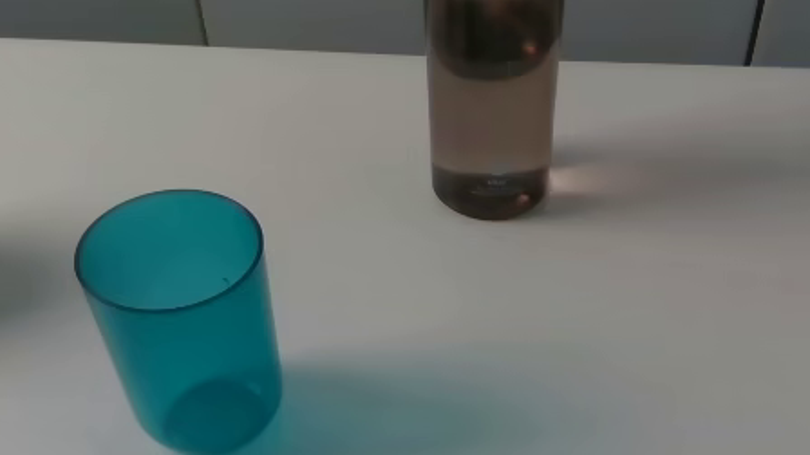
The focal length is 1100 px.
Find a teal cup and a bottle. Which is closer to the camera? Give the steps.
Teal cup: at (185, 320), depth ≈ 39.6 cm
Bottle: at (492, 67), depth ≈ 50.9 cm
Comparison: 39.6 < 50.9
Answer: teal cup
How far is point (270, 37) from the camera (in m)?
0.848
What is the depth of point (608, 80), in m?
0.663
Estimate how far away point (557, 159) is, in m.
0.612
